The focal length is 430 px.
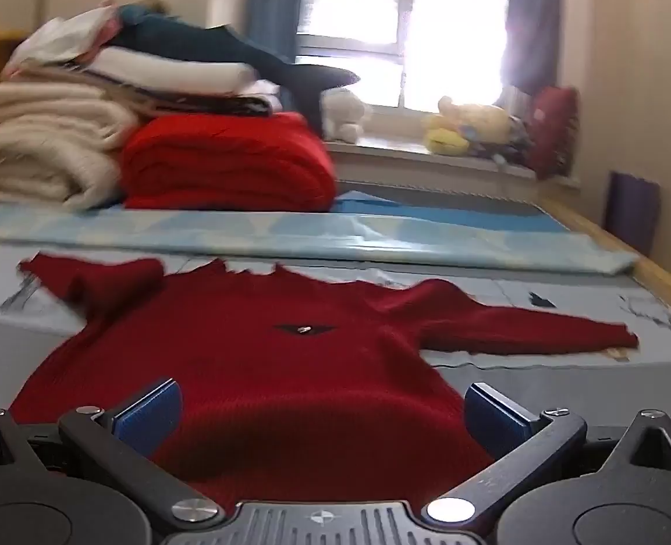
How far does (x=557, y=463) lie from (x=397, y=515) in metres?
0.038

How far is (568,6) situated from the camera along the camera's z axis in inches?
60.25

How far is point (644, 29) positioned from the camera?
1.159m

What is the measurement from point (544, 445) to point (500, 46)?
7.965ft

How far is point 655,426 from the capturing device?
2.92 inches

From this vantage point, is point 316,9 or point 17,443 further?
point 316,9

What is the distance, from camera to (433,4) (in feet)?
6.432

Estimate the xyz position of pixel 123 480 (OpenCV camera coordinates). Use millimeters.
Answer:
(-36, 35, 62)

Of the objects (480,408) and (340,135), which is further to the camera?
(340,135)

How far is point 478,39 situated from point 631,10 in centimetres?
94.4

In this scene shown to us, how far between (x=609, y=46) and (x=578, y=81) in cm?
22.8

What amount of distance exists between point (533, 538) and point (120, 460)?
70 mm

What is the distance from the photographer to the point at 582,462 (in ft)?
0.259

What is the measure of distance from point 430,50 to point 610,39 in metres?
0.972

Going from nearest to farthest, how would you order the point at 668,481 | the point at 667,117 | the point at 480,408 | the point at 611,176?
the point at 668,481 → the point at 480,408 → the point at 667,117 → the point at 611,176

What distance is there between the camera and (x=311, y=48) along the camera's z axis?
205.1 cm

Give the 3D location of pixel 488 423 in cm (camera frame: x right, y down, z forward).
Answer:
(4.3, 4.2, 11.2)

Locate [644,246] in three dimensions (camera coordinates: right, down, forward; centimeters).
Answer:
(107.6, -9.6, 124.1)

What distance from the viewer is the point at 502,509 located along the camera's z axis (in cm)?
6.0

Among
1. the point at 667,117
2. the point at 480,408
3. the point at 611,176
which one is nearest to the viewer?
the point at 480,408

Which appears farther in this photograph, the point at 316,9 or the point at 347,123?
the point at 316,9

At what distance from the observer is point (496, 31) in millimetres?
1981

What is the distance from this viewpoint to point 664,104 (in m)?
1.154
